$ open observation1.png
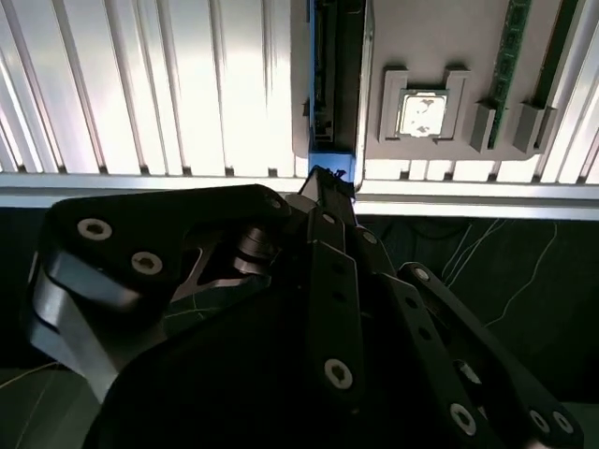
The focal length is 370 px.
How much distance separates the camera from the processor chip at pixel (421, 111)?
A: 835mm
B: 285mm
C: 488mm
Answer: B
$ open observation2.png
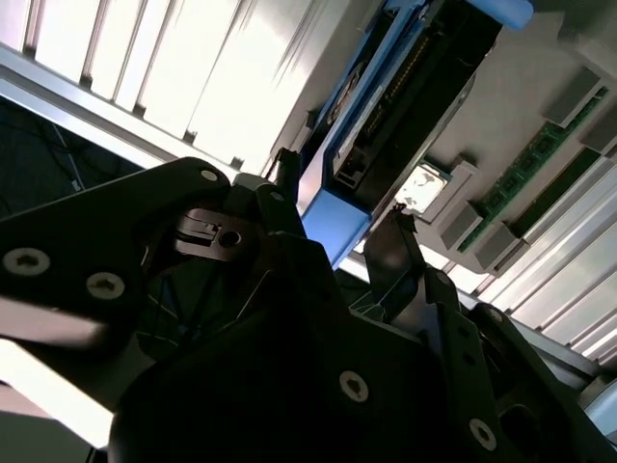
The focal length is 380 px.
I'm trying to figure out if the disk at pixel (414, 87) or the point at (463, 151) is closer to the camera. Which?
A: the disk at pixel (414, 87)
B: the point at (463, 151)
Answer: A
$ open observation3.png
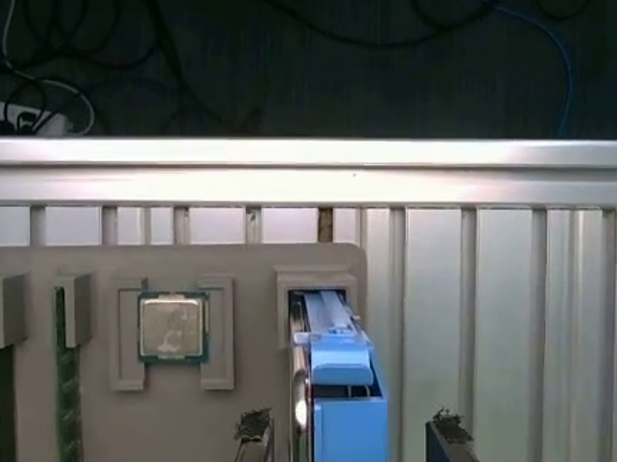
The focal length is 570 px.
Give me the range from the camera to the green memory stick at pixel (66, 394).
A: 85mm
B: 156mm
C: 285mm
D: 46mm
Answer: C
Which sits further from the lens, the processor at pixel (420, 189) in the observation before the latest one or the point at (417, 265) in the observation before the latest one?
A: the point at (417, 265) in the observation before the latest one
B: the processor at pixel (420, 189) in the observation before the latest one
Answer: B
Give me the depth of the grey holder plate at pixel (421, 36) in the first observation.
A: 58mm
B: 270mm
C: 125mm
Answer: B
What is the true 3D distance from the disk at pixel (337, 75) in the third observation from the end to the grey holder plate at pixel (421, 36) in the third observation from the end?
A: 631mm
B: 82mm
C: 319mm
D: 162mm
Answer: D
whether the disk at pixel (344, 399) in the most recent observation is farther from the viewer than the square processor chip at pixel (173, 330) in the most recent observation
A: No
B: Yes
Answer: A
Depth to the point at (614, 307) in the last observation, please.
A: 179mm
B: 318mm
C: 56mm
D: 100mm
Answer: B
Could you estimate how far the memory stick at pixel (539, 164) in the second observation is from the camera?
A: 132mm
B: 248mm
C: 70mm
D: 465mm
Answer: B
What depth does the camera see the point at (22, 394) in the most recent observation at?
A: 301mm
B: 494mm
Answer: A
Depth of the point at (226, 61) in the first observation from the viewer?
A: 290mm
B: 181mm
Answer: A
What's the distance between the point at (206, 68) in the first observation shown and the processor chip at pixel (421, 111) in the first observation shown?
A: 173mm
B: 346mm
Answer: A
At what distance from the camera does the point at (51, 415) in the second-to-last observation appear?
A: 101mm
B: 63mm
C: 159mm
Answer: B
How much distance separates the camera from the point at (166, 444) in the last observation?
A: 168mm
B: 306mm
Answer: B
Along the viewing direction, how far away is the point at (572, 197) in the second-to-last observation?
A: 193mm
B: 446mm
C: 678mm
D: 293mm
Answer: D
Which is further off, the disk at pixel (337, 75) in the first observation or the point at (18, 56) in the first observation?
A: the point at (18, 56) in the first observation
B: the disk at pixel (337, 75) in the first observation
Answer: A
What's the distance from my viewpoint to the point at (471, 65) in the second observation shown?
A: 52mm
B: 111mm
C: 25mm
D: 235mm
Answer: B
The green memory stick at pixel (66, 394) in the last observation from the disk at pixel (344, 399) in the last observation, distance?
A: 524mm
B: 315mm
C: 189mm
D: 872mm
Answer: C
